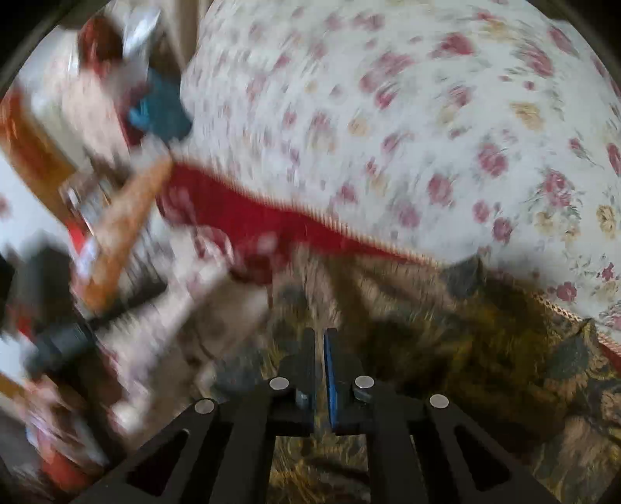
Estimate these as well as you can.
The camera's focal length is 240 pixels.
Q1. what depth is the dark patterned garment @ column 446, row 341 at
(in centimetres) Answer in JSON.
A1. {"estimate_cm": 16.5}

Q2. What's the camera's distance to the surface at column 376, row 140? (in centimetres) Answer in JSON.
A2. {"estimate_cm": 20.7}

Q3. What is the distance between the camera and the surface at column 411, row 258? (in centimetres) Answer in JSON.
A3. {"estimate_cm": 24.7}

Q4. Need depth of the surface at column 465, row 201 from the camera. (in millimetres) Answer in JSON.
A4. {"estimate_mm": 170}

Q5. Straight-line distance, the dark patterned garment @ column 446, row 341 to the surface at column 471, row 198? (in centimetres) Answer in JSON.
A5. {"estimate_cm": 12.3}

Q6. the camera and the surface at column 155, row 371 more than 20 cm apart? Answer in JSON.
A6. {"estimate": true}

